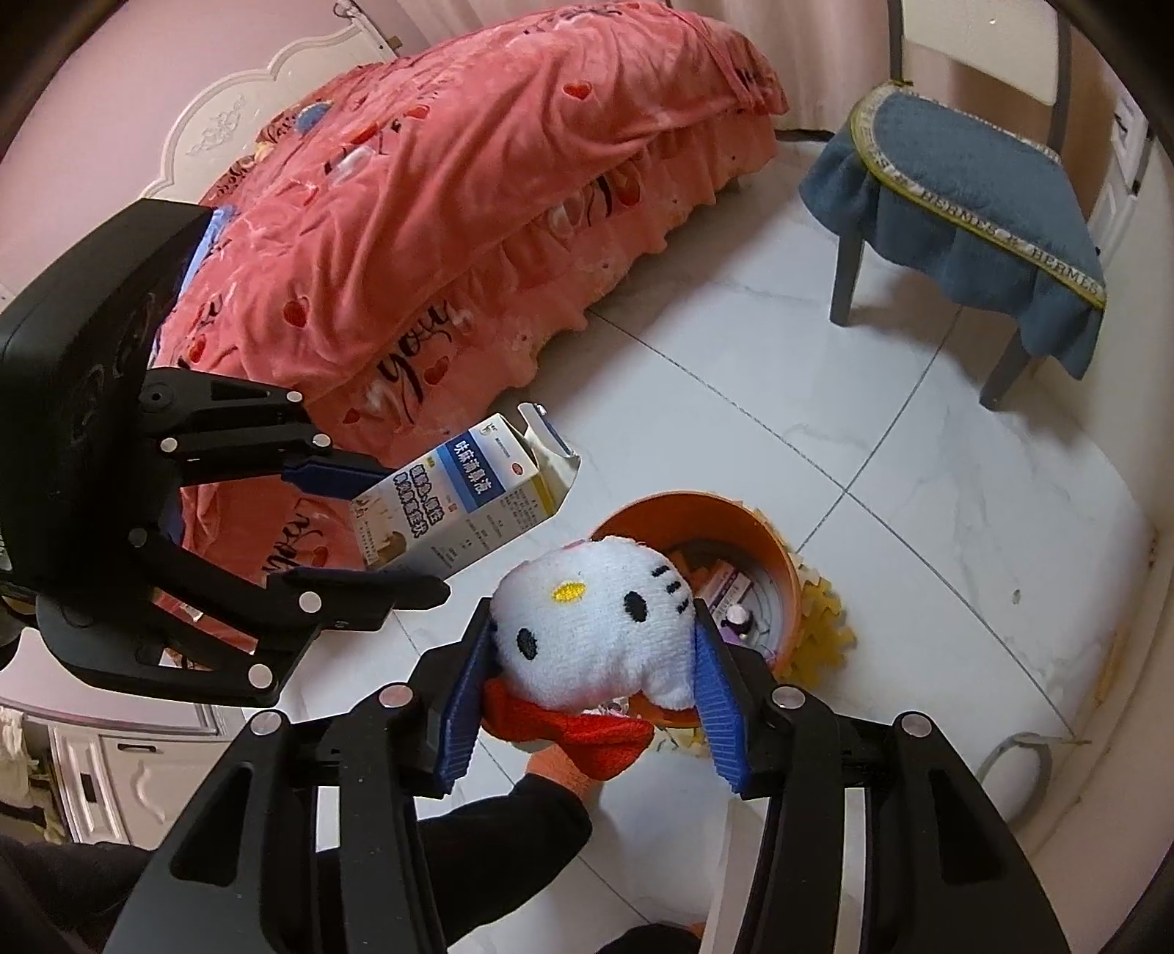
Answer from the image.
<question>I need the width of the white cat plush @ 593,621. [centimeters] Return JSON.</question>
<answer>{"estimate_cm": 4.5}</answer>
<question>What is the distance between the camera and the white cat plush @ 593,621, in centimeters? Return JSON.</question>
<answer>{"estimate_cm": 9.5}</answer>
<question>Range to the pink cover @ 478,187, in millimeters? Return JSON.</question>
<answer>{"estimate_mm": 509}</answer>
